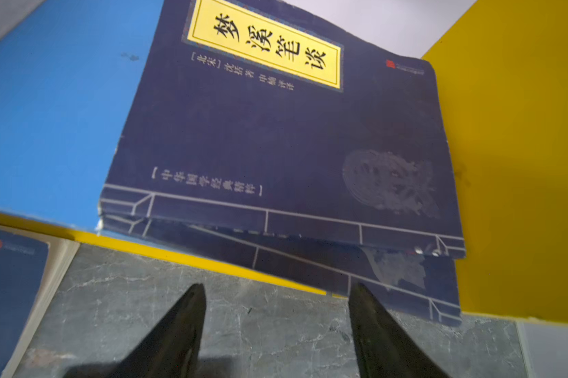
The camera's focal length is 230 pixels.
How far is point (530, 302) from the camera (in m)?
0.10
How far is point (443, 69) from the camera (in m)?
0.19
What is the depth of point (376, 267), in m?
0.12
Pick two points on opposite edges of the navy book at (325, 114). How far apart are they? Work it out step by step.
Physical size ≈ 18.5 cm
Opposite edges: (137, 90), (443, 130)
Apparent size = √((443 − 137)² + (130 − 90)²) = 309 px
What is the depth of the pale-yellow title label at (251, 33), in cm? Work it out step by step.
Physical size ≈ 9.2 cm
Opposite edges: (191, 14), (340, 63)
Apparent size = √((340 − 191)² + (63 − 14)²) = 157 px
Distance = focal length × physical size / apparent size = 230 × 9.2 / 157 = 13.5 cm
